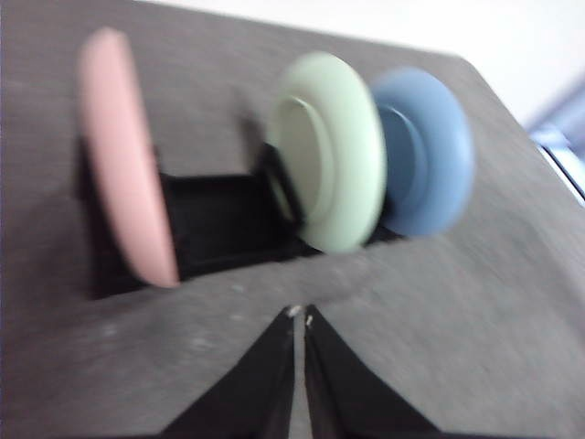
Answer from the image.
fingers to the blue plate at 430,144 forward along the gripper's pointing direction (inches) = 11.7
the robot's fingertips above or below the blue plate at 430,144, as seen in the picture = below
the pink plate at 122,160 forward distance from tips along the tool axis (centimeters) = 13.1
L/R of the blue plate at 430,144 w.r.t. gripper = right
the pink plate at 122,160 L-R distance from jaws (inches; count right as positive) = -4.0
